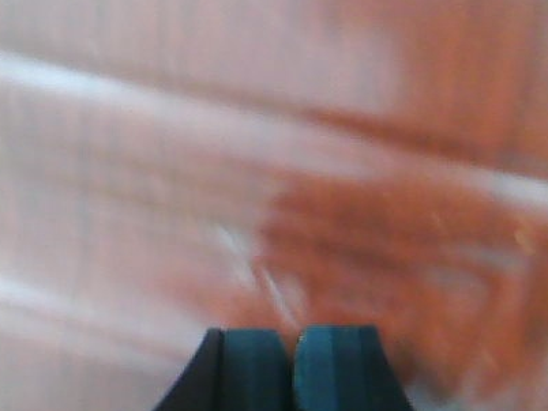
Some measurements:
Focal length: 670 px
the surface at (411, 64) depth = 113 mm
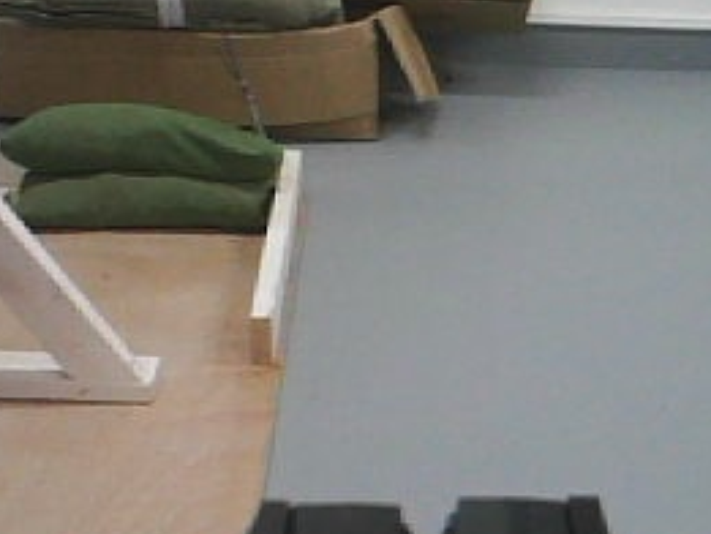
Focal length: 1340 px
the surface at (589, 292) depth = 2197 mm
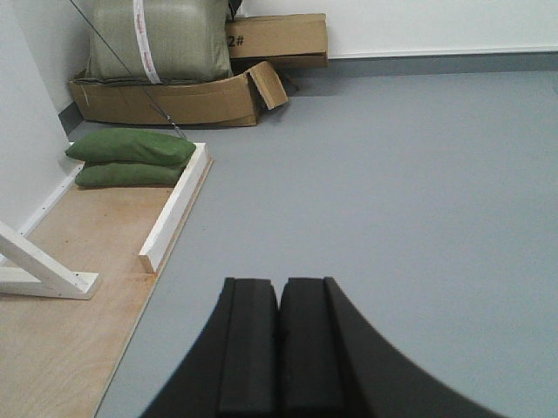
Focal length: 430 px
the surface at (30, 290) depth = 1311 mm
